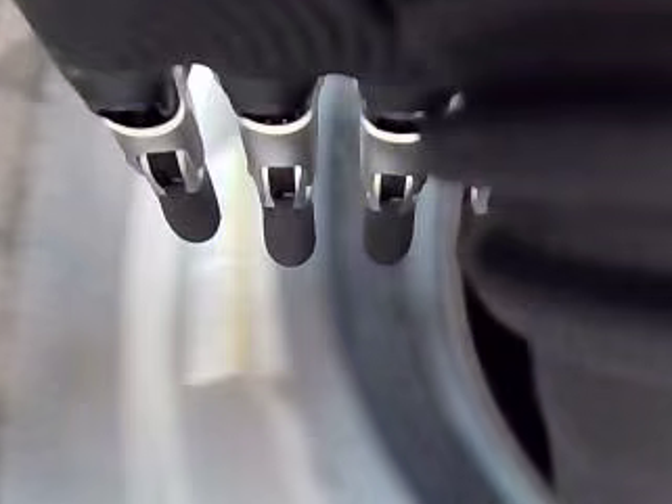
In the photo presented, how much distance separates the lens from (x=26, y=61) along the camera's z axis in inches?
17.47

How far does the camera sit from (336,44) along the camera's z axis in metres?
0.079

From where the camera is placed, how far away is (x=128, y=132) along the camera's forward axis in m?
0.136

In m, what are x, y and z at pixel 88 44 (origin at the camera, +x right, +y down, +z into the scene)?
(-0.032, -0.026, 0.089)

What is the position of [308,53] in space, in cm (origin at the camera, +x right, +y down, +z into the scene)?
(-0.3, -2.4, 8.2)

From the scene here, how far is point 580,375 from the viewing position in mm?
53

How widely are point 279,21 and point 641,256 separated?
49mm

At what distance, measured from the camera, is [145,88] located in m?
0.120

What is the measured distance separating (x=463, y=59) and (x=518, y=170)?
1.1 centimetres

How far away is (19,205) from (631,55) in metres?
0.421

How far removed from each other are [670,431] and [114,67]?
0.274 feet

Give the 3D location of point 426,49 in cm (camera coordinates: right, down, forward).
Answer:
(0.9, -1.9, 6.6)

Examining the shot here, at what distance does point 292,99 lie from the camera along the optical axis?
132 millimetres

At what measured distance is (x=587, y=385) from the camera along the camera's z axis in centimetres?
5.3

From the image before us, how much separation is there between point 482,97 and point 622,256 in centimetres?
1.9

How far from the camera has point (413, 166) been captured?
0.143 m

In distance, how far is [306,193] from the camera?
0.167 metres
